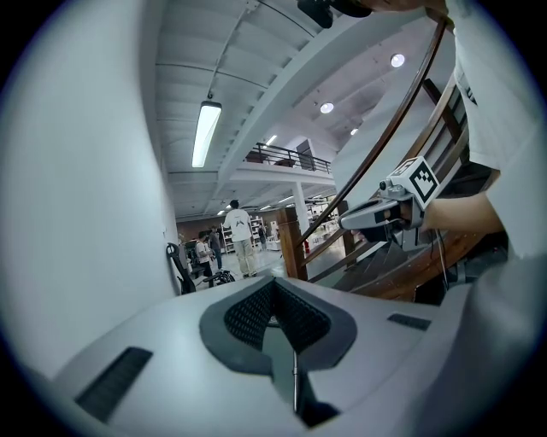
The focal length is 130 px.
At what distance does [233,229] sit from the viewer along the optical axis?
9.123ft

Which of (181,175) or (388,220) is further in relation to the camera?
(181,175)

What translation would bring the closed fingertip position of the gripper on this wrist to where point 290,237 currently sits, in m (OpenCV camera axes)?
(0.158, 0.163, 1.176)

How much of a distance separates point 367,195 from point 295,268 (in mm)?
1806

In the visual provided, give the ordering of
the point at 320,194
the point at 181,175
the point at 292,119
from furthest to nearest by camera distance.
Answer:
1. the point at 320,194
2. the point at 292,119
3. the point at 181,175

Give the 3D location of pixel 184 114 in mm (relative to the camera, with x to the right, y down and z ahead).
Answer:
(-1095, -1248, 1138)

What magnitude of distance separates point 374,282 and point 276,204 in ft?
14.41

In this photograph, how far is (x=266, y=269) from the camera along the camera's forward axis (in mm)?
3557

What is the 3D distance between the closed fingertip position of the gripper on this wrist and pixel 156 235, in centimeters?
160.9

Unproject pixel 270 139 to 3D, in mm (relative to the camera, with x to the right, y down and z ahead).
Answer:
(-113, -2717, 4148)

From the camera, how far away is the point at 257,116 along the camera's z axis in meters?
1.34

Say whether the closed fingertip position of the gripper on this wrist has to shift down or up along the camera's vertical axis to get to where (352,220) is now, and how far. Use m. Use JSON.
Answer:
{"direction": "up", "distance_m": 0.046}

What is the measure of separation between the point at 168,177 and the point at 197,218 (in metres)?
2.85

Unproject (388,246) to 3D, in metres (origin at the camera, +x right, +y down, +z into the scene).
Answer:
(1.664, 0.435, 1.483)

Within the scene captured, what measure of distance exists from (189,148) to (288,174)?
3.08 metres

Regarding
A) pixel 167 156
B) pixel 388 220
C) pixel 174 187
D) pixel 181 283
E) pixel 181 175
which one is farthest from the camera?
pixel 174 187

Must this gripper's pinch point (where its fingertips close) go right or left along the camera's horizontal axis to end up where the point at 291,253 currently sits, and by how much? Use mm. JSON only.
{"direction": "right", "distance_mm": 179}

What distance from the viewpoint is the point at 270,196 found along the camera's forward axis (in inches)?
196.16

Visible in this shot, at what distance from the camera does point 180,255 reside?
2344 mm

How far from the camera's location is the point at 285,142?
14.384 ft

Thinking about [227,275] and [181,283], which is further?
[227,275]

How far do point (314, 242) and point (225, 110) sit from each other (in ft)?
13.84

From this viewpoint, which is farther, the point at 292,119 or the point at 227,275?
the point at 292,119

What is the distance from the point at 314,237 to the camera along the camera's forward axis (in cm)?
427.9

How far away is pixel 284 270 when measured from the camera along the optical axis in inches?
127.95

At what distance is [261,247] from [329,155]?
5125 millimetres

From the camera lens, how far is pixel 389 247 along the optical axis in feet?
4.39
